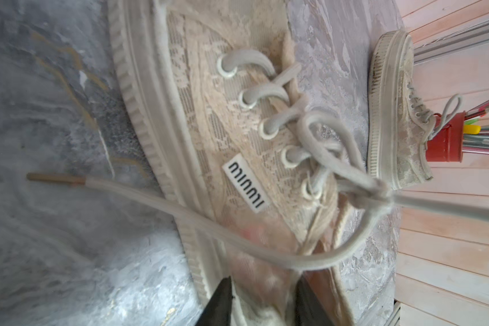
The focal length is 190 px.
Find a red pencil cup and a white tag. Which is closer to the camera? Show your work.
Red pencil cup: pixel (444, 150), depth ≈ 37.1 cm
White tag: pixel (238, 172), depth ≈ 9.2 cm
Comparison: 9.2 < 37.1
Answer: white tag
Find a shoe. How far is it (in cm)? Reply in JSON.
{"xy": [204, 57], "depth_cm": 9.1}
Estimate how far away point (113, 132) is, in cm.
9.8
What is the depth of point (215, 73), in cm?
9.2
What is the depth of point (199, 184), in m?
0.093
